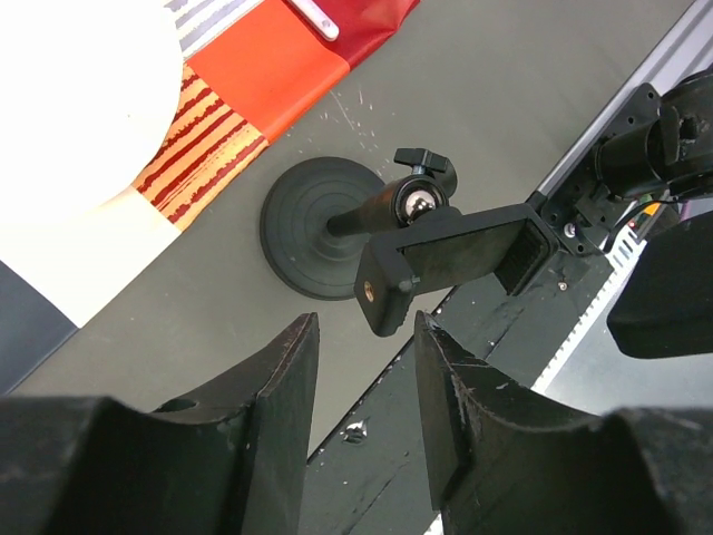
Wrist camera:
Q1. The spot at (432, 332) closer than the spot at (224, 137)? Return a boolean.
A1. true

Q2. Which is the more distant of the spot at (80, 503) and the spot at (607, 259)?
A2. the spot at (607, 259)

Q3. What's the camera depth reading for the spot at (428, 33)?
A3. 380 mm

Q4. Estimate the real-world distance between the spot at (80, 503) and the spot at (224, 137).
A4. 317 mm

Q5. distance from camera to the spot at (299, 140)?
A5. 344 mm

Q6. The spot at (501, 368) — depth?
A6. 382 mm

